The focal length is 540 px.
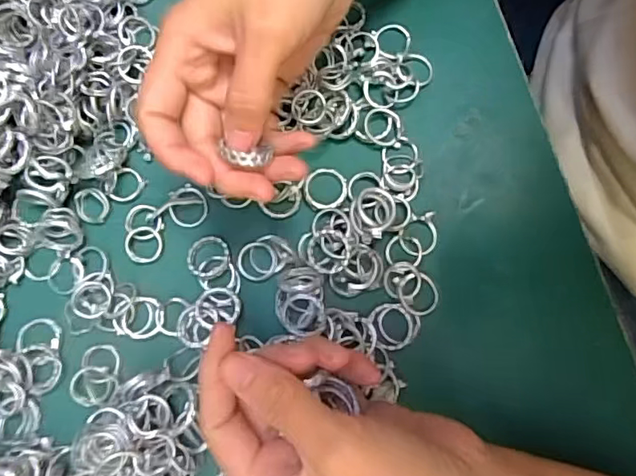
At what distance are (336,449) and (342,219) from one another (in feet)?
0.454

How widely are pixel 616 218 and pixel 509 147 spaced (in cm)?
12.0

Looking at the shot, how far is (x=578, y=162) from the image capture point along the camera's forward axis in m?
0.376

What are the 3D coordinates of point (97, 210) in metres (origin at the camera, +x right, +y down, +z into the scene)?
(-0.126, -0.017, 0.309)

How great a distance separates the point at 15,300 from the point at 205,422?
15.7 centimetres

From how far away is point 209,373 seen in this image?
0.698ft

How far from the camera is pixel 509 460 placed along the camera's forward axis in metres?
0.214

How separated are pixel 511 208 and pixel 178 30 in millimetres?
196

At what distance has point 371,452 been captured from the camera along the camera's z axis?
0.183 meters

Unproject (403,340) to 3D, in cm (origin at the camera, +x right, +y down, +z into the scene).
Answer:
(4.5, 5.3, 28.6)

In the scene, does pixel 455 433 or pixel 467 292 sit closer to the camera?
pixel 455 433

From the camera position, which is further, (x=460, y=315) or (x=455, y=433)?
(x=460, y=315)

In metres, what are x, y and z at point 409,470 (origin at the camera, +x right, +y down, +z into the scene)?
(0.030, 0.075, 0.184)

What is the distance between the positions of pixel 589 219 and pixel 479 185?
0.135 metres

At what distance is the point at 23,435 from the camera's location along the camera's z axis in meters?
0.287

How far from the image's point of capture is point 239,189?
22.5cm

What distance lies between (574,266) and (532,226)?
3.0cm

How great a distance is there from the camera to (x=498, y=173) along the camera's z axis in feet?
0.983

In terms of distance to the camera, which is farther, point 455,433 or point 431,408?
point 431,408

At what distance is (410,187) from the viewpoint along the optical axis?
29.6 cm

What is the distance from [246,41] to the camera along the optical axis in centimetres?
20.1
